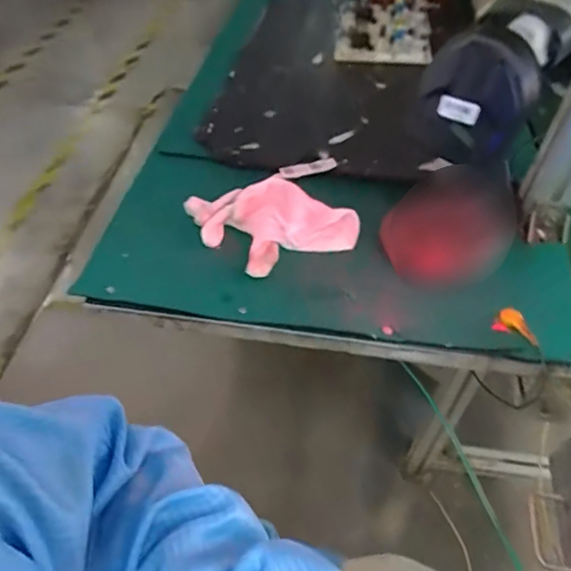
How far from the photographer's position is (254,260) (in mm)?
466

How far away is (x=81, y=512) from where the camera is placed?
25.5cm

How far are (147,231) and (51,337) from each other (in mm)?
1100

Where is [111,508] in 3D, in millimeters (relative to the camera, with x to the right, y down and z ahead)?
(-100, 129, 291)

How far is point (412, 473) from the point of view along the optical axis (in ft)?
3.45

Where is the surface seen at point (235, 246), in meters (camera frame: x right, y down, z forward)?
(-0.048, -0.038, 0.492)

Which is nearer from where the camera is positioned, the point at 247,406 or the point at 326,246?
the point at 326,246

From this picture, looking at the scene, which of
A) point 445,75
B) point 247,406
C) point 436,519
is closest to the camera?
point 445,75

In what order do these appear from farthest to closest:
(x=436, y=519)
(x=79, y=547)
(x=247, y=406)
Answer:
1. (x=247, y=406)
2. (x=436, y=519)
3. (x=79, y=547)

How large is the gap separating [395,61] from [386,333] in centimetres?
48.2

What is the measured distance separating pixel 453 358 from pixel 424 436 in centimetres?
60.1

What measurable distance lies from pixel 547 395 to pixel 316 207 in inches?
10.62

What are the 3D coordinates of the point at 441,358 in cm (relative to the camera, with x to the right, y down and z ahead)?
(13.1, 6.1, 42.4)

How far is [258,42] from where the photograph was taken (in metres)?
0.79

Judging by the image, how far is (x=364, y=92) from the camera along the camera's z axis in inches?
28.79

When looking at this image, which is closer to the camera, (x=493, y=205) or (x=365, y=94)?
(x=493, y=205)

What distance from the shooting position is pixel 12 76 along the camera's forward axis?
1840 mm

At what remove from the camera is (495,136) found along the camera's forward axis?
33.6 centimetres

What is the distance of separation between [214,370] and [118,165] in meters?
0.88

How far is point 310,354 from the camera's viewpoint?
1.36 m

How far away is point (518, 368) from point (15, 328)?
1.41 metres

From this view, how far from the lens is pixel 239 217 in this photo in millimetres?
502

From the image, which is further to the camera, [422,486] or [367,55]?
[422,486]
